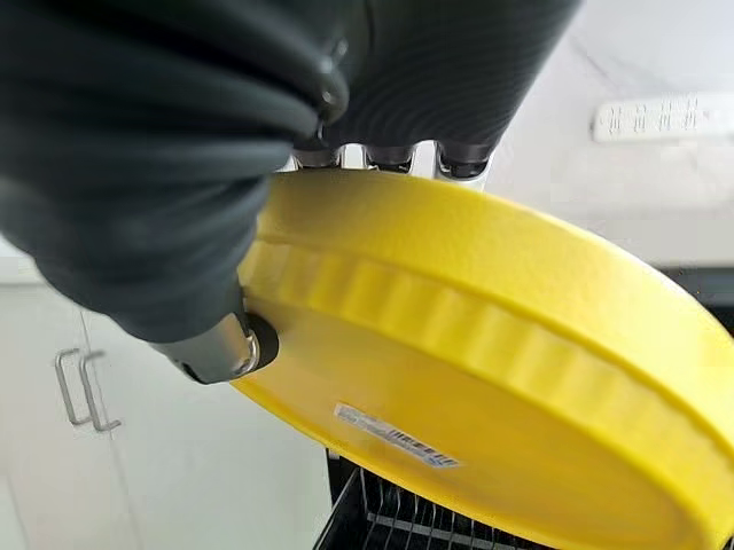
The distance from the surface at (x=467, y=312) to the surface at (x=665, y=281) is 5 cm.
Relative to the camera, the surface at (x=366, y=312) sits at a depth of 8 cm.
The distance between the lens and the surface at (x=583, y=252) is 9 cm.
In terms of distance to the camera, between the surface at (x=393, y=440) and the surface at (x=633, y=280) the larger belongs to the surface at (x=393, y=440).
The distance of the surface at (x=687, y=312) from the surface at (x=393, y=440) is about 12 cm.
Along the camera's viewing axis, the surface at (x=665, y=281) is 9 cm out.
